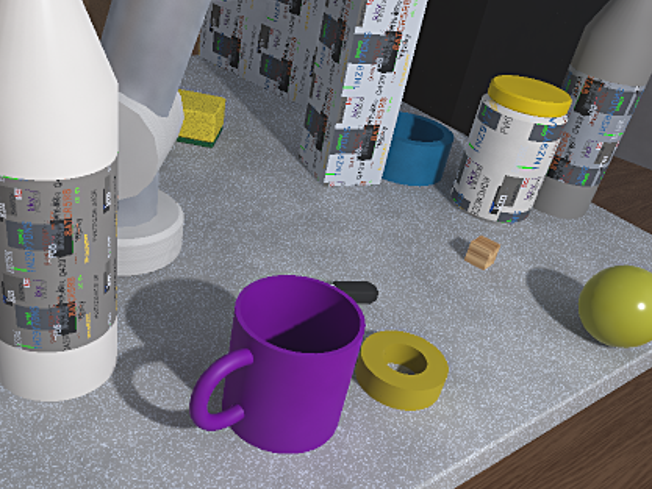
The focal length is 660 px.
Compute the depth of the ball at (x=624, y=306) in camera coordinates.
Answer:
Roughly 20.1 in from the viewpoint.
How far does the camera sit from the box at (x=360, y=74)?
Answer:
Roughly 25.6 in from the viewpoint.
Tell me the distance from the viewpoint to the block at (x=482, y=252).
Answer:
Around 24.1 in.
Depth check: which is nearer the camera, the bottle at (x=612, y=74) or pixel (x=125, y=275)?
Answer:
Pixel (x=125, y=275) is the nearer one.
